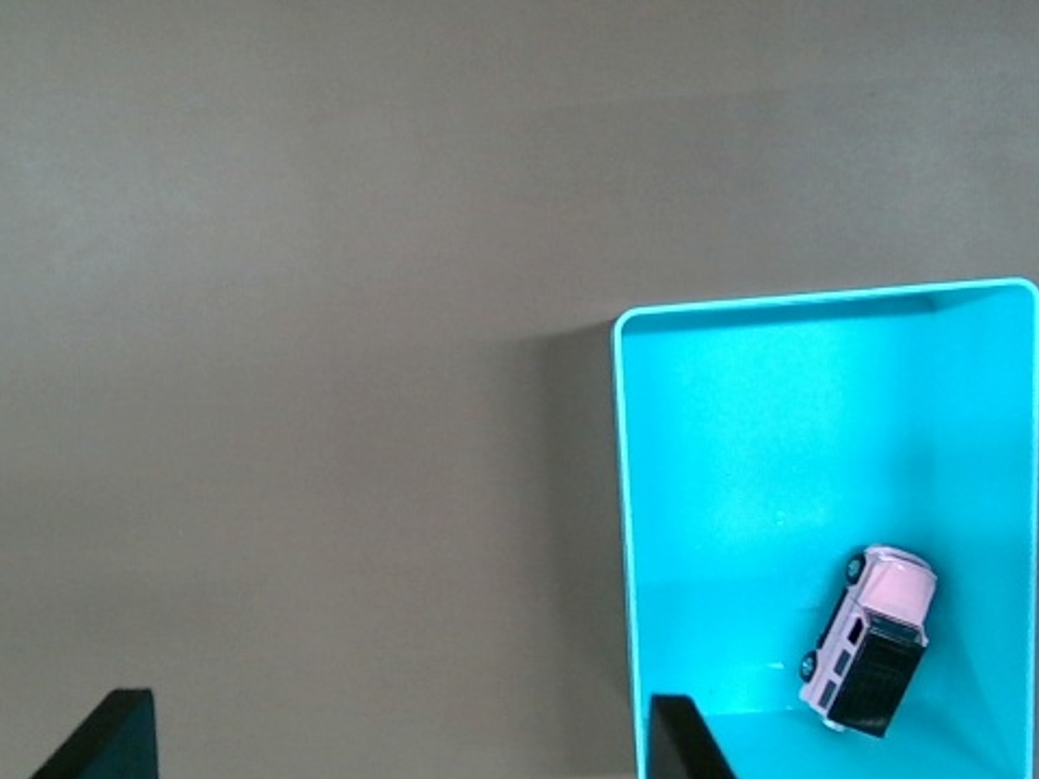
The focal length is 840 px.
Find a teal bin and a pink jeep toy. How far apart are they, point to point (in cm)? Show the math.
Teal bin: pixel (799, 431), depth ≈ 58.8 cm
Pink jeep toy: pixel (858, 674), depth ≈ 55.6 cm
Difference in the image plane ≈ 16.3 cm
Depth difference = 58.8 - 55.6 = 3.2 cm
Distance = √(difference in the image plane² + depth difference²) = √(16.3² + 3.2²) = 16.6 cm
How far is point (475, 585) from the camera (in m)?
0.614
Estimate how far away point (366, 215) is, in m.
0.579
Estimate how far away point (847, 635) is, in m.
0.571
